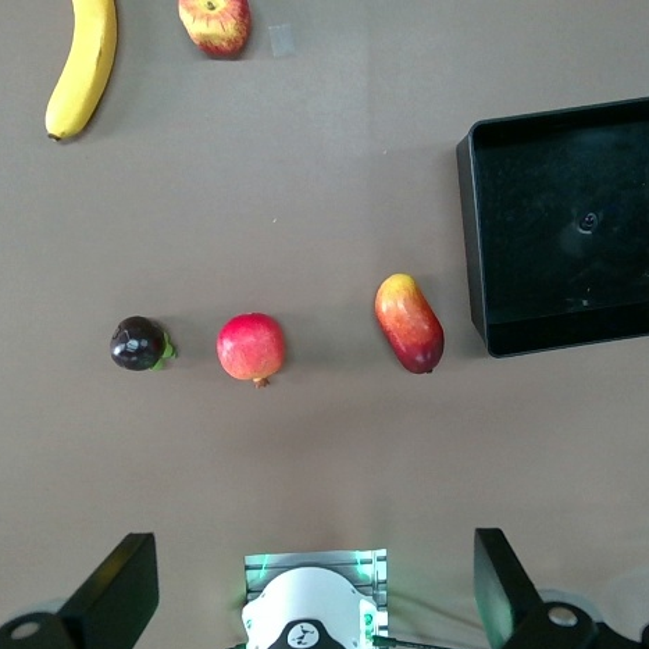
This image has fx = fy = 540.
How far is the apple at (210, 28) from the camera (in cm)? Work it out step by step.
Real size ~ 6.2 cm
Edge pixels: (186, 28), (250, 28)
Size in the image = 250 - 186 = 64 px
Depth = focal length * real size / size in the image = 540 * 6.2 / 64 = 52.3 cm
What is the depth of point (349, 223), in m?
0.63
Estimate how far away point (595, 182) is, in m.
0.63
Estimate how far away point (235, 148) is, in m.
0.60
